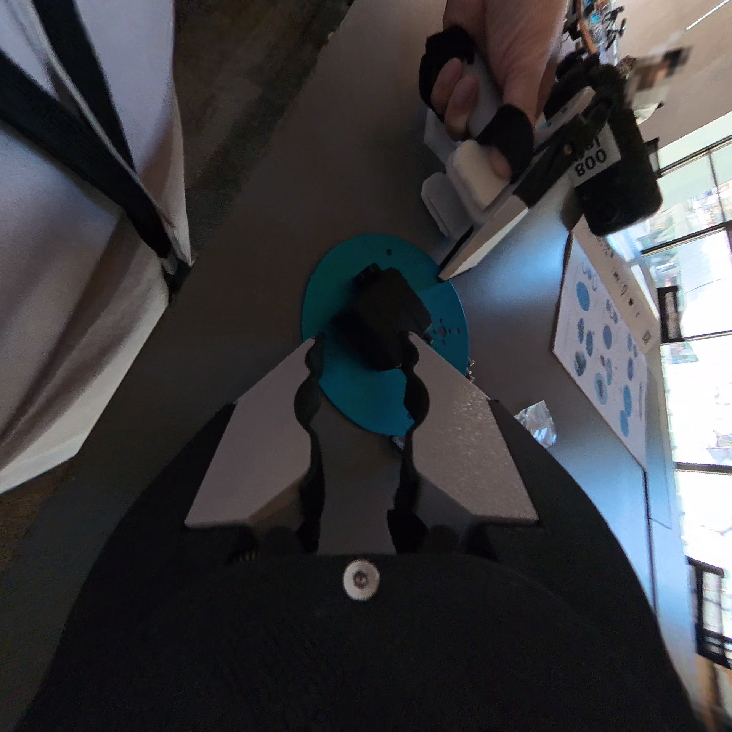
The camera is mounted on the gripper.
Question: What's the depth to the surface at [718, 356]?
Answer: 277.7 centimeters

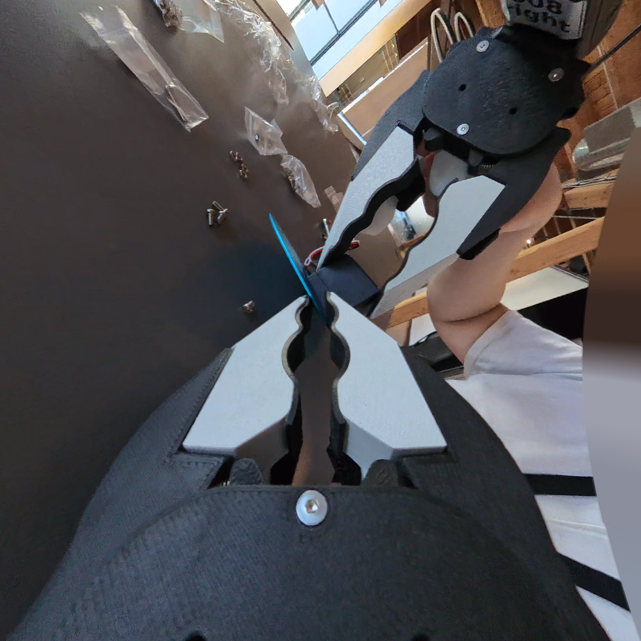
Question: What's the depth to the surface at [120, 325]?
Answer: 10.2 centimeters

